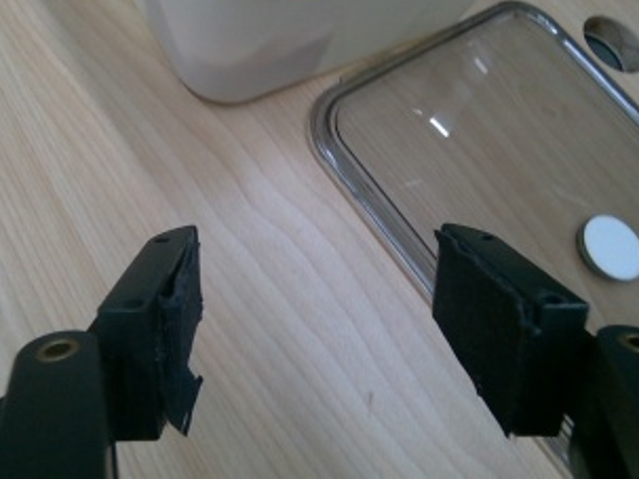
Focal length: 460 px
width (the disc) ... 0.04 meters
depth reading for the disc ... 0.24 meters
